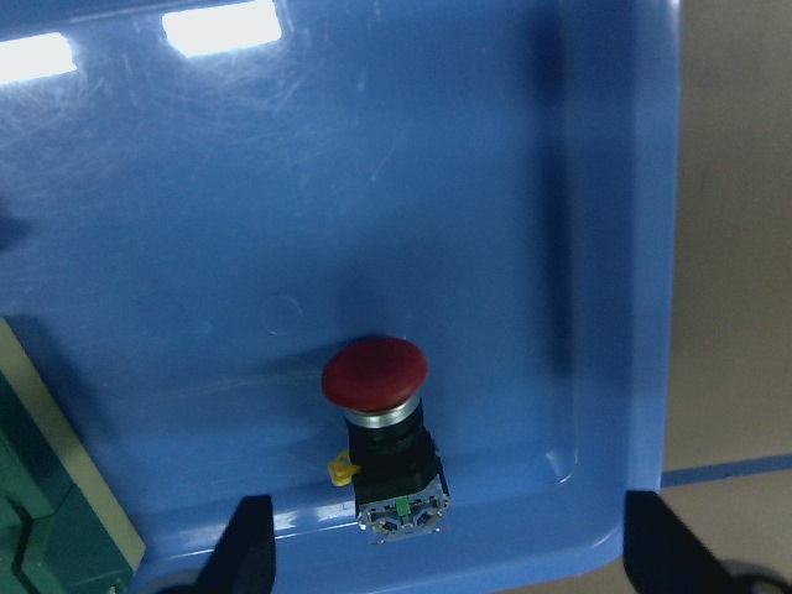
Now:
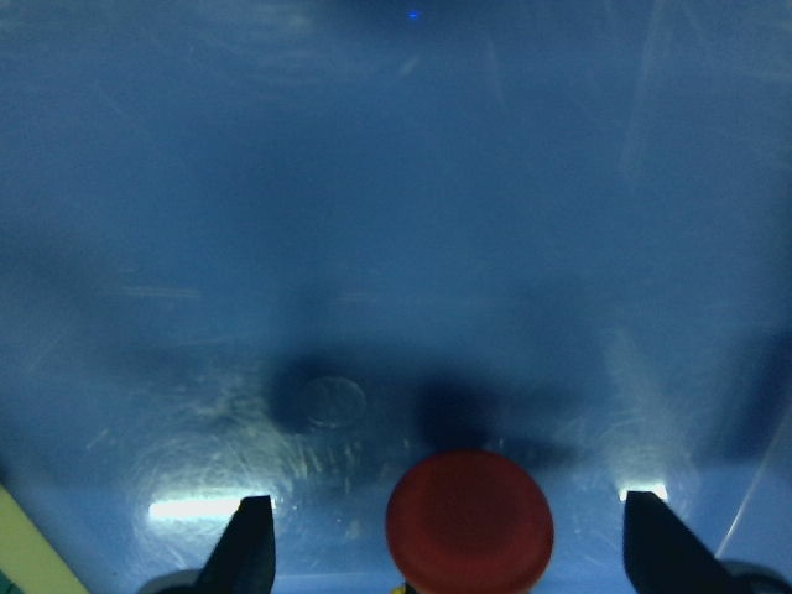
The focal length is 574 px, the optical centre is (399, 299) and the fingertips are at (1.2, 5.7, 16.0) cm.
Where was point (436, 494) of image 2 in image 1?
[350, 359]
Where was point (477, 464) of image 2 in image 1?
[378, 343]
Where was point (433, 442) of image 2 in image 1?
[348, 338]
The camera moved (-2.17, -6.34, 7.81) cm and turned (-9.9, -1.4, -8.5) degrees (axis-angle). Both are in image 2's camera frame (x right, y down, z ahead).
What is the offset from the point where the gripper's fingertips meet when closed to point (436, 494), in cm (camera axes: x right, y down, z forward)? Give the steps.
Same point in image 1: (350, 359)
Lens distortion: small
Without the rotation = (350, 359) rotated by (9.9, 1.4, 8.5) degrees = (363, 253)
Parallax in y = 253 - 494 = -241 px
Pixels from centre = 253 - 299 = -46 px
Depth = (focal length * move down - pixels from centre * move ahead) / parallax = (574 * (-6.34) - (-46) * 7.81) / (-241) = (-3639.16 - (-359.26)) / (-241) = -3279.9 / (-241) = 13.6 cm
Right of the camera = (x - centre x) * depth / focal length = (436 - 399) * 13.6 / 574 = 0.9 cm
Down from the camera = (y - centre y) * depth / focal length = (494 - 299) * 13.6 / 574 = 4.6 cm
Offset = (right, down, depth) - fingertips = (0.9, 4.6, 13.6) - (1.2, 5.7, 16.0) = (-0.3, -1.1, -2.4) cm
Between the fingers? maybe
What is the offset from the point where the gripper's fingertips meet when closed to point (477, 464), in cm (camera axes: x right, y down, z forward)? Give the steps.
Same point in image 1: (378, 343)
Lens distortion: small
Without the rotation = (378, 343) rotated by (9.9, 1.4, 8.5) degrees = (393, 241)
Parallax in y = 241 - 464 = -223 px
Pixels from centre = 241 - 299 = -58 px
Depth = (focal length * move down - pixels from centre * move ahead) / parallax = (574 * (-6.34) - (-58) * 7.81) / (-223) = (-3639.16 - (-452.98)) / (-223) = -3186.18 / (-223) = 14.3 cm
Right of the camera = (x - centre x) * depth / focal length = (477 - 399) * 14.3 / 574 = 1.9 cm
Down from the camera = (y - centre y) * depth / focal length = (464 - 299) * 14.3 / 574 = 4.1 cm
Offset = (right, down, depth) - fingertips = (1.9, 4.1, 14.3) - (1.2, 5.7, 16.0) = (0.7, -1.6, -1.7) cm
Between the fingers? maybe
